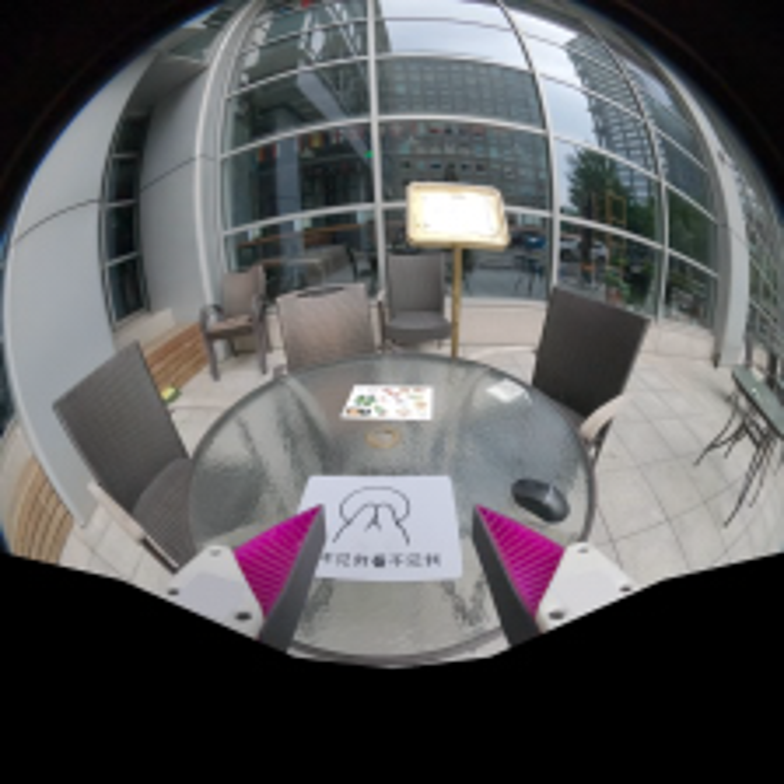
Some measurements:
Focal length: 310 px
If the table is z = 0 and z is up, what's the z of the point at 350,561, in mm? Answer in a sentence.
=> It's 0 millimeters up.
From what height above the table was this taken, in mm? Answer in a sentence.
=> It's 410 millimeters up.
